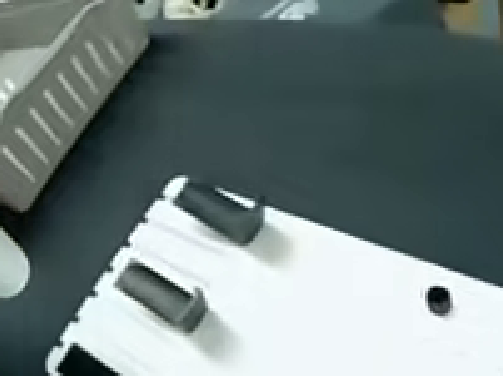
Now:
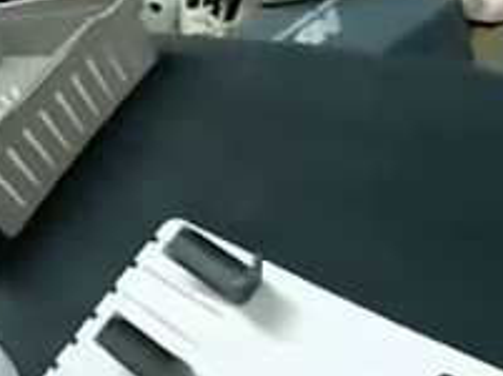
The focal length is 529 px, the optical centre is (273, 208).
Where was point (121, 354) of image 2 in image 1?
[140, 296]
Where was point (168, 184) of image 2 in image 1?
[170, 150]
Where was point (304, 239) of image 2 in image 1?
[300, 185]
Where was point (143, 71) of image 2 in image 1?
[138, 53]
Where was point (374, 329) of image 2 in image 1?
[370, 254]
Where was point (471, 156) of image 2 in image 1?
[447, 104]
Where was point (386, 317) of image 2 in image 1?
[380, 244]
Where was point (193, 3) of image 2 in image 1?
out of view
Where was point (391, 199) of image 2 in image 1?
[377, 145]
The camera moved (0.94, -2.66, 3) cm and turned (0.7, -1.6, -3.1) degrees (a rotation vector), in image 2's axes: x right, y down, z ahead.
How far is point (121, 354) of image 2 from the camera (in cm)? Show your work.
Match in image 1: (140, 296)
Lens distortion: too large to triangulate
Depth by eye ≈ 24.8 cm
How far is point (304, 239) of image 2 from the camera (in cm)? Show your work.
Match in image 1: (300, 185)
Lens distortion: small
Without the rotation = (300, 185) rotated by (-0.7, 1.6, 3.1) degrees = (316, 193)
Disparity in y = 193 - 239 = -46 px
Pixels from centre = 193 - 208 = -15 px
Depth = (focal length · move down - pixels from centre · move ahead) / disparity = (529 · (-2.66) - (-15) · 3) / (-46) = (-1407.14 - (-45)) / (-46) = -1362.14 / (-46) = 29.6 cm
